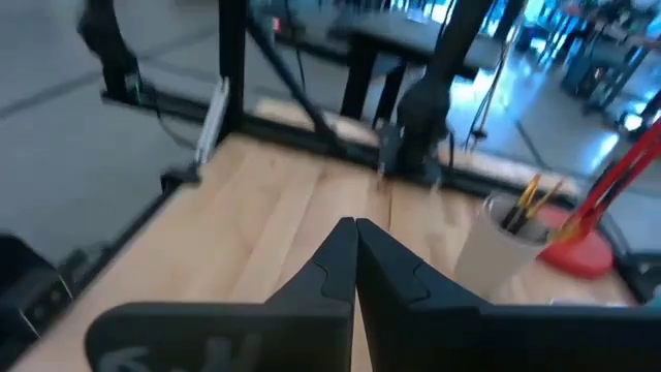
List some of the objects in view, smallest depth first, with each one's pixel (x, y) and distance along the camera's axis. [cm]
white cup: [491, 255]; 40.9 cm
red plate: [591, 257]; 53.0 cm

